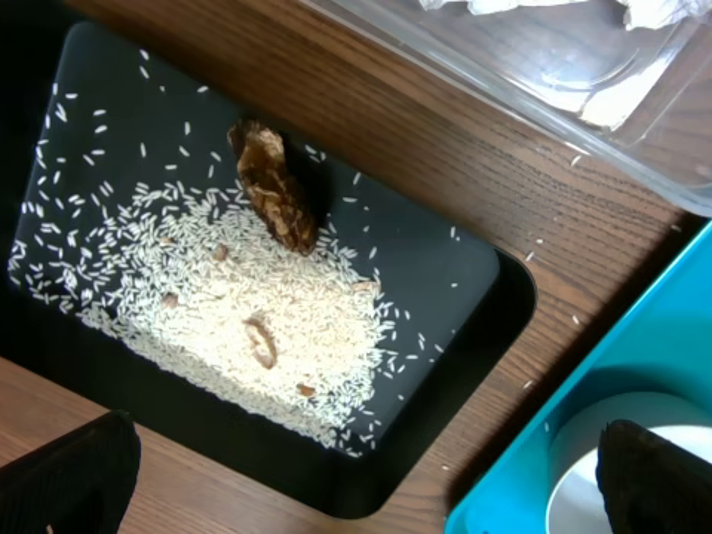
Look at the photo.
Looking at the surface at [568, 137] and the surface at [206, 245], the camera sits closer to the surface at [568, 137].
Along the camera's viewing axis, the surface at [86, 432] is 0.08 meters out.
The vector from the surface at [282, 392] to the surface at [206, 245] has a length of 0.10 meters.
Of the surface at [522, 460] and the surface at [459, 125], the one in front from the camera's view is the surface at [459, 125].
